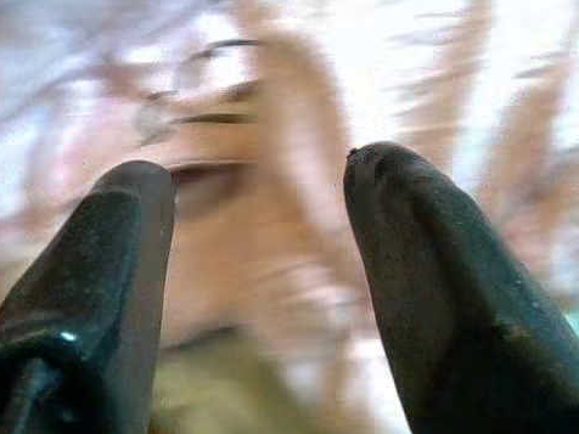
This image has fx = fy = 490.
**How far is point (68, 182) from me, looking through this camera? I need it in cm.**
~28.1 cm

**How far is point (381, 5) from me, looking through this camera? I need it in cm.**
~19.3 cm

**How far is point (124, 199) from me, looking through this camera? I need it in cm.**
~7.1 cm

**How far is point (66, 242) from me, looking through this camera? I need it in cm.**
~6.2 cm

